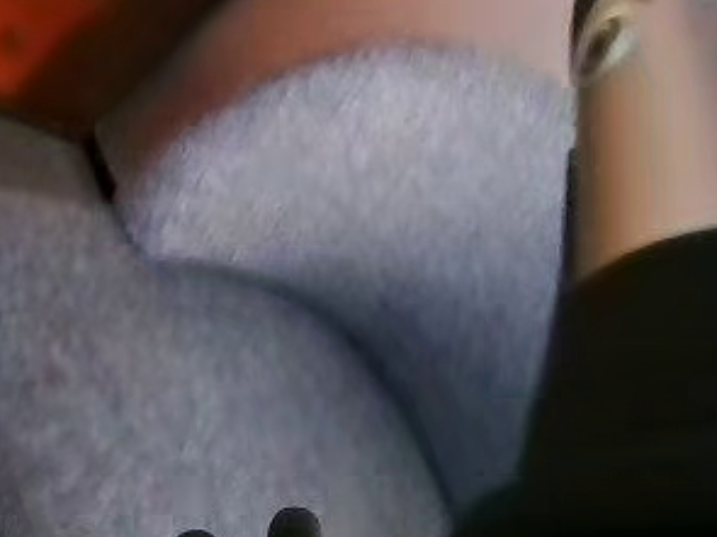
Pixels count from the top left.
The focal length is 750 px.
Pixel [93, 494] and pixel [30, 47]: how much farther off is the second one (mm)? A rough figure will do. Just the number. 760
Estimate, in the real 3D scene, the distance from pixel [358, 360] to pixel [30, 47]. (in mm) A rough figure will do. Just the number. 770
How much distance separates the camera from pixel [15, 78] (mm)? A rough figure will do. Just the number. 1230
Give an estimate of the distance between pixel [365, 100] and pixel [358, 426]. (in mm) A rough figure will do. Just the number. 330
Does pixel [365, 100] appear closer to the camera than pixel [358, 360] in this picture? yes
